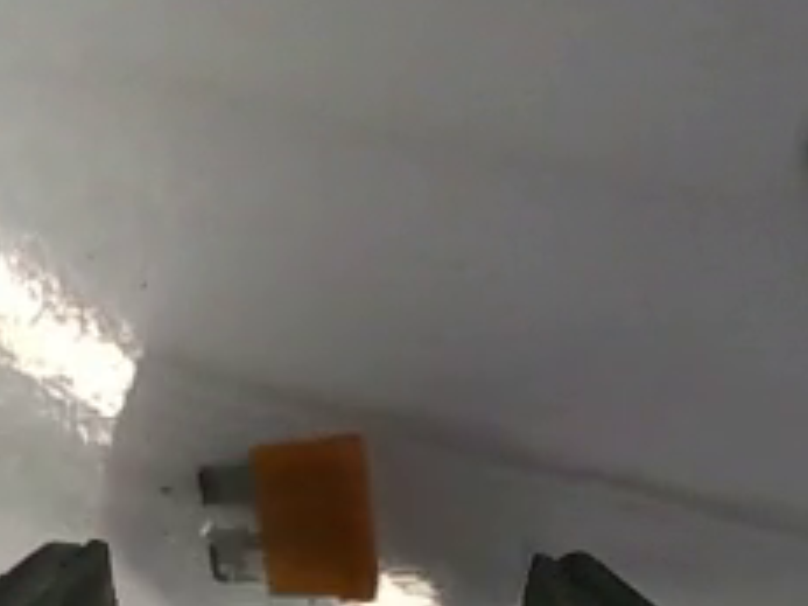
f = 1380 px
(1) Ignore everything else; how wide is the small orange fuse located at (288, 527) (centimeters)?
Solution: 1.9cm
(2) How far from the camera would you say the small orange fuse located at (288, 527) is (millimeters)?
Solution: 154mm
